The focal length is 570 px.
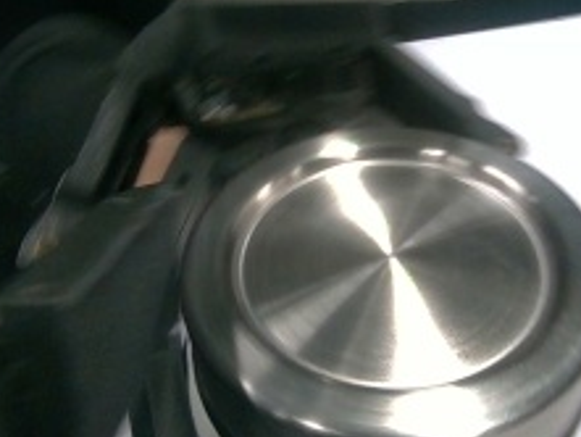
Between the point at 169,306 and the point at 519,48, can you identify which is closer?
the point at 169,306

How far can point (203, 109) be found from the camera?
5.66 inches

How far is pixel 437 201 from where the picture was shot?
0.294 ft

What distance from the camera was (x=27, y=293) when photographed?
6.5 cm

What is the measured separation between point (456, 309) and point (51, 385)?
0.166 feet

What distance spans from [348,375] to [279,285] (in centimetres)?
1.7

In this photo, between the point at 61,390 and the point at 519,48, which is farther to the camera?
the point at 519,48

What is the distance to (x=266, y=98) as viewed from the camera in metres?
0.146

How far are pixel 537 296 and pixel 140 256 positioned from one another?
0.182 ft

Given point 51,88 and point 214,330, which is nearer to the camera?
point 214,330

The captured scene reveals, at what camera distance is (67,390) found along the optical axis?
0.215ft

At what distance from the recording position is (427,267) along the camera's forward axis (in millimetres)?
83

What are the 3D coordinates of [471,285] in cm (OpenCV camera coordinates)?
(2.6, 1.0, 8.1)

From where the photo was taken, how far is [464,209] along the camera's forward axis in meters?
0.088

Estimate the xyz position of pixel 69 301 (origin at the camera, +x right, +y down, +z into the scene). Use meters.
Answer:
(-0.023, 0.009, 0.064)

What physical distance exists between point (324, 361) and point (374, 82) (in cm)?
10.4

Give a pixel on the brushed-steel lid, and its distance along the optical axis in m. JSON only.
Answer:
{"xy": [395, 272], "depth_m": 0.083}

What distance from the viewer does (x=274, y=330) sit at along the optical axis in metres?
0.078
